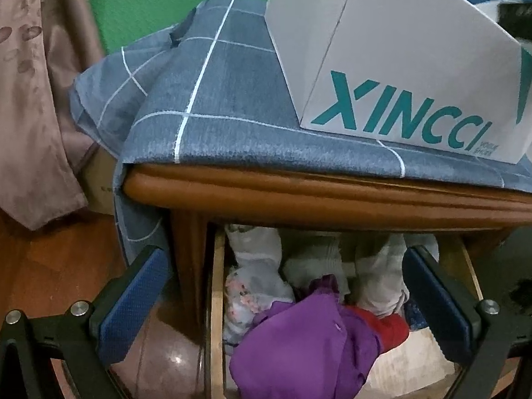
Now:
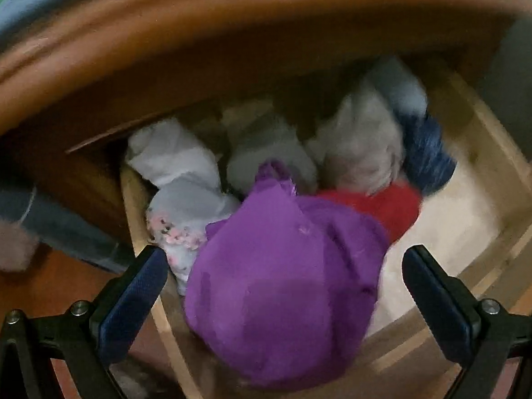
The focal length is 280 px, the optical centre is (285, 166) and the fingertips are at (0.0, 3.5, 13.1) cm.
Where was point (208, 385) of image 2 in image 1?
out of view
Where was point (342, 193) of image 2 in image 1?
[362, 310]
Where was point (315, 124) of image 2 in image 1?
[355, 255]
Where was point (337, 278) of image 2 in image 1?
[345, 363]
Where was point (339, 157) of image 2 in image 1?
[367, 285]
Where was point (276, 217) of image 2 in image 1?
[323, 313]
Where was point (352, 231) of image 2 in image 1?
[363, 336]
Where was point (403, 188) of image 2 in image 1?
[400, 320]
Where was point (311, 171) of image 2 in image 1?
[345, 287]
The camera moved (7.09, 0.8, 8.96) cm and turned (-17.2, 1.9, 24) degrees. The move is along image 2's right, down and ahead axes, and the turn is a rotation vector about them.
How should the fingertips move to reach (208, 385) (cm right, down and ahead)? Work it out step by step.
In image 1: out of view, so can't triangulate
Depth: about 14.4 cm
Right of the camera: about -5.3 cm
Down from the camera: about 15.1 cm
From the fingertips = (right, down, depth) - fingertips = (-5.3, 15.1, 14.4) - (0.0, 3.5, 13.1) = (-5.3, 11.6, 1.3) cm
Between the fingers? no
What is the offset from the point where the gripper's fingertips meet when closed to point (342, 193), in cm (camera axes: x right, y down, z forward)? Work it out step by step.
In image 1: (362, 310)
Lens distortion: too large to triangulate
Depth: about 21.2 cm
Right of the camera = (x - centre x) * depth / focal length = (342 - 285) * 21.2 / 280 = 4.3 cm
Down from the camera = (y - centre y) * depth / focal length = (193 - 166) * 21.2 / 280 = 2.0 cm
From the fingertips = (right, down, depth) - fingertips = (4.3, 2.0, 21.2) - (0.0, 3.5, 13.1) = (4.3, -1.5, 8.1) cm
Between the fingers? no
